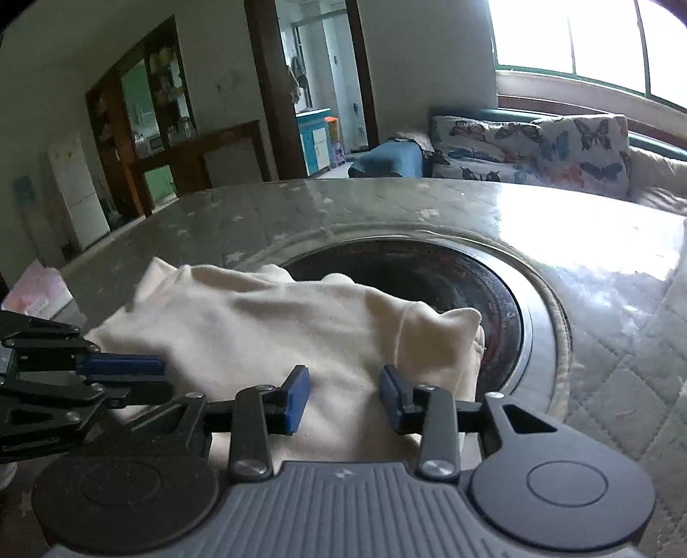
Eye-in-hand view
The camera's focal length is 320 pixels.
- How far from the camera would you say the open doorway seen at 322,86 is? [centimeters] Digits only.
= 342.2
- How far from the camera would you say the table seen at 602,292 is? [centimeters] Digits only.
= 19.8
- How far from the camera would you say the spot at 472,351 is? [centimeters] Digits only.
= 14.7
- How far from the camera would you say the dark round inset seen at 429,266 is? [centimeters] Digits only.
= 27.3
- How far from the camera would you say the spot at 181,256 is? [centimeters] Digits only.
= 37.6
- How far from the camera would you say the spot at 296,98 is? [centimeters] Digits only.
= 302.0
